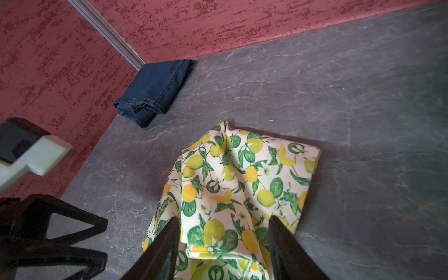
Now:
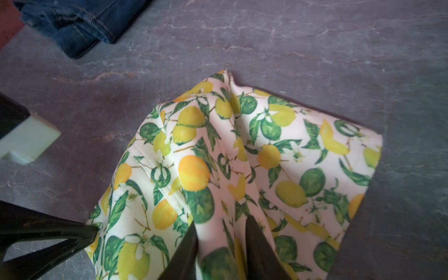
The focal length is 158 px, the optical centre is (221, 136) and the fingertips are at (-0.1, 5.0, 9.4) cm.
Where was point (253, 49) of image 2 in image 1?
[249, 96]
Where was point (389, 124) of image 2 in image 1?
[351, 127]
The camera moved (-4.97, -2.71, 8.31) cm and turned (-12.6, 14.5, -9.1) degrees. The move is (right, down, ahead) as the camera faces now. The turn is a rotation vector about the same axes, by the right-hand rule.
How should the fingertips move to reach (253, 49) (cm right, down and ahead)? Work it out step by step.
Same point in image 1: (249, 96)
Lens distortion: small
Without the rotation = (249, 96) rotated by (12.6, -14.5, 9.1) degrees = (219, 59)
Parallax in x = 219 - 253 = -34 px
Pixels from centre = 219 - 221 = -2 px
Depth = (focal length * move right - pixels from centre * move ahead) / parallax = (158 * (-4.97) - (-2) * 8.31) / (-34) = (-785.26 - (-16.62)) / (-34) = -768.64 / (-34) = 22.6 cm
Right of the camera ≈ 4.6 cm
Down from the camera ≈ -11.6 cm
From the fingertips = (right, down, depth) - fingertips = (4.6, -11.6, 22.6) - (-0.1, 5.0, 9.4) = (4.7, -16.6, 13.2) cm
Is that point where the fingertips would close? no
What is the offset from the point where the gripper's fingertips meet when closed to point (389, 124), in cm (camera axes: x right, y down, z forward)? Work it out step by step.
Same point in image 1: (351, 127)
Lens distortion: small
Without the rotation = (351, 127) rotated by (12.6, -14.5, 9.1) degrees = (299, 111)
Parallax in x = 299 - 389 = -90 px
Pixels from centre = 299 - 221 = 78 px
Depth = (focal length * move right - pixels from centre * move ahead) / parallax = (158 * (-4.97) - 78 * 8.31) / (-90) = (-785.26 - 648.18) / (-90) = -1433.44 / (-90) = 15.9 cm
Right of the camera = (x - centre x) * depth / focal length = (389 - 221) * 15.9 / 158 = 16.9 cm
Down from the camera = (y - centre y) * depth / focal length = (124 - 136) * 15.9 / 158 = -1.2 cm
From the fingertips = (right, down, depth) - fingertips = (16.9, -1.2, 15.9) - (-0.1, 5.0, 9.4) = (17.0, -6.2, 6.5) cm
Is that point where the fingertips would close? no
